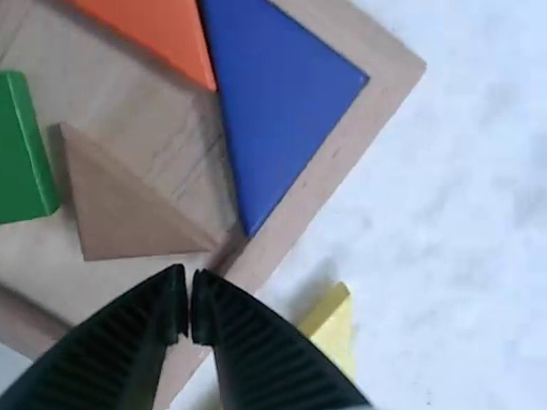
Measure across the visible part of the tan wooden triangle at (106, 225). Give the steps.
Actual size ~ 2.5 cm
Edges: (83, 255), (144, 181)
Size in pixels = sqrt((144 - 83)**2 + (255 - 181)**2) = 96 px
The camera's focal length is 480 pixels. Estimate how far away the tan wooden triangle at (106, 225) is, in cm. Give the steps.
Depth = focal length * actual size / size in pixels = 480 * 2.5 / 96 = 12.5 cm
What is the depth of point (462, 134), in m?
0.125
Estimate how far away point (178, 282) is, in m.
0.121
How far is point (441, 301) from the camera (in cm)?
13.6
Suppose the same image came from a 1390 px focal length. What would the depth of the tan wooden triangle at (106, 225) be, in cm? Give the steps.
Depth = focal length * actual size / size in pixels = 1390 * 2.5 / 96 = 36.2 cm
